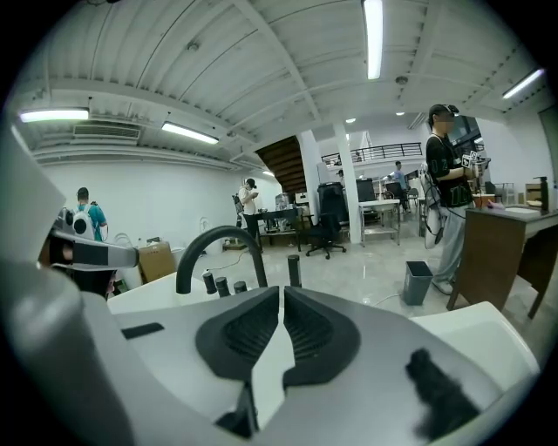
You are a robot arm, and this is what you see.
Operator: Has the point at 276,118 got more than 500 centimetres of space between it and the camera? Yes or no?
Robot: no
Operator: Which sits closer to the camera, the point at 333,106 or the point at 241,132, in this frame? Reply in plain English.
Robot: The point at 333,106 is in front.
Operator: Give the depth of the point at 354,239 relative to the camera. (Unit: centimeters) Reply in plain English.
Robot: It's roughly 252 centimetres from the lens.
